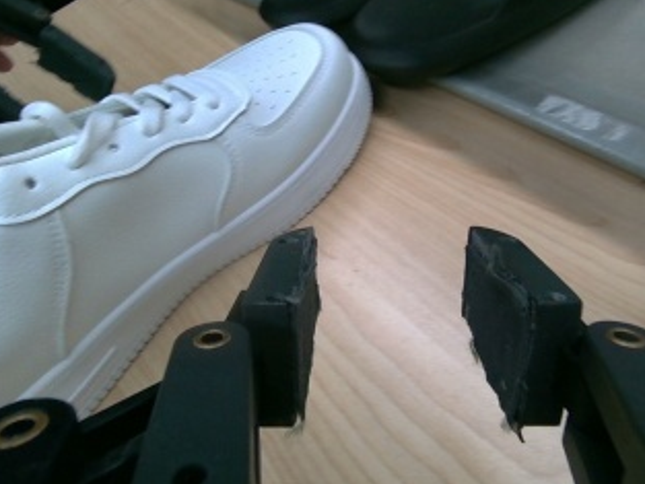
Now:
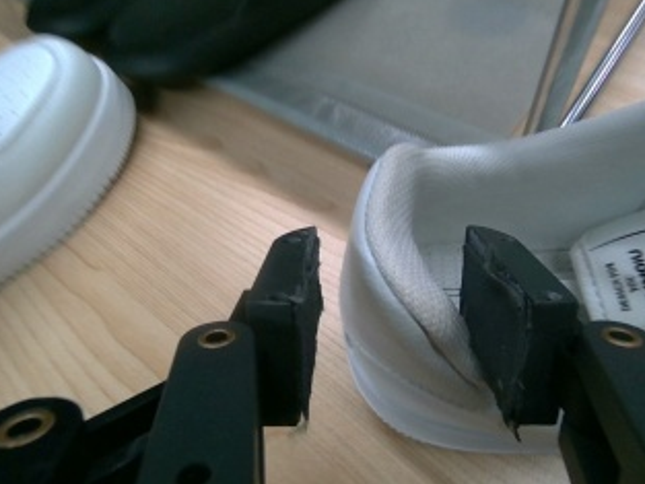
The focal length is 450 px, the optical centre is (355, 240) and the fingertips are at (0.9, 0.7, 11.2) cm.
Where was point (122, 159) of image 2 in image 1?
[356, 151]
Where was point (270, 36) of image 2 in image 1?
[519, 39]
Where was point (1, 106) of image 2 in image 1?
[275, 83]
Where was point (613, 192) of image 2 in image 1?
out of view
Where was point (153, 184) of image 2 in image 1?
[388, 179]
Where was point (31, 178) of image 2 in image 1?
[291, 157]
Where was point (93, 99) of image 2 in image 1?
[348, 87]
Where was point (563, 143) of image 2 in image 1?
out of view
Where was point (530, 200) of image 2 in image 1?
out of view
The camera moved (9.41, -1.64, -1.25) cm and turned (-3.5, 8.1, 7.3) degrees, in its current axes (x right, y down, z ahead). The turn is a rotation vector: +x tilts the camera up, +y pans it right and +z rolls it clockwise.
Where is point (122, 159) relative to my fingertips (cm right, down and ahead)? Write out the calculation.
Match in image 1: (356, 151)
Lens distortion: small
Corrected for the turn = (356, 151) rotated by (3.5, -8.1, -7.3) degrees = (278, 126)
Parallax in x = 278 − 122 = 156 px
Pixels from centre = 278 − 355 = -77 px
Depth = (focal length × move right − pixels from centre × move ahead) / parallax = (450 × 9.41 − (-77) × (-1.25)) / 156 = (4234.5 − 96.25) / 156 = 4138.25 / 156 = 26.5 cm
Right of the camera = (x − centre x) × depth / focal length = (122 − 355) × 26.5 / 450 = -13.7 cm
Down from the camera = (y − centre y) × depth / focal length = (159 − 240) × 26.5 / 450 = -4.8 cm
Offset = (right, down, depth) − fingertips = (-13.7, -4.8, 26.5) − (0.9, 0.7, 11.2) = (-14.6, -5.5, 15.3) cm
Would the fingertips close on that exact spot? no
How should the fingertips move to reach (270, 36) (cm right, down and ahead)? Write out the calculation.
Match in image 1: (519, 39)
Lens distortion: small
Corrected for the turn = (519, 39) rotated by (3.5, -8.1, -7.3) degrees = (426, -2)
Parallax in x = 426 − 270 = 156 px
Pixels from centre = 426 − 355 = 71 px
Depth = (focal length × move right − pixels from centre × move ahead) / parallax = (450 × 9.41 − 71 × (-1.25)) / 156 = (4234.5 − (-88.75)) / 156 = 4323.25 / 156 = 27.7 cm
Right of the camera = (x − centre x) × depth / focal length = (270 − 355) × 27.7 / 450 = -5.2 cm
Down from the camera = (y − centre y) × depth / focal length = (36 − 240) × 27.7 / 450 = -12.6 cm
Offset = (right, down, depth) − fingertips = (-5.2, -12.6, 27.7) − (0.9, 0.7, 11.2) = (-6.1, -13.3, 16.5) cm
Would the fingertips close on that exact spot? no
